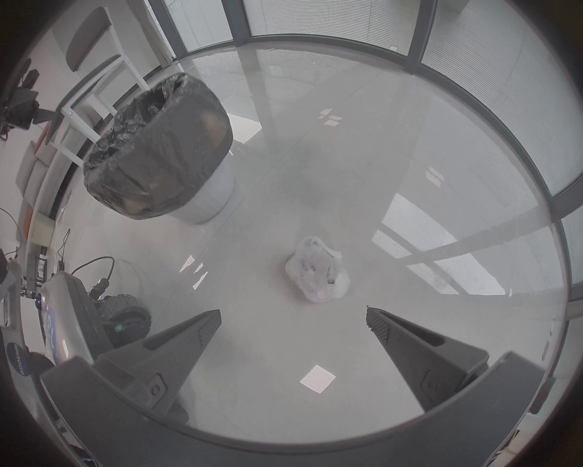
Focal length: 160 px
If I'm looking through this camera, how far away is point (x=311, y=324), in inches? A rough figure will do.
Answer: Around 10 in
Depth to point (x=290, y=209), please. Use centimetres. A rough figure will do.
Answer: Around 32 cm
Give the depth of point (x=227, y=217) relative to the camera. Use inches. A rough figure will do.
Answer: Around 13 in
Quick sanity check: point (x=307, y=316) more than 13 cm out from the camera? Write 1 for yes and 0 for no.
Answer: 1
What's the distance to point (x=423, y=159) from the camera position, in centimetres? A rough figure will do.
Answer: Around 32 cm
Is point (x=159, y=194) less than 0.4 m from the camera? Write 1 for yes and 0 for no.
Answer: 1
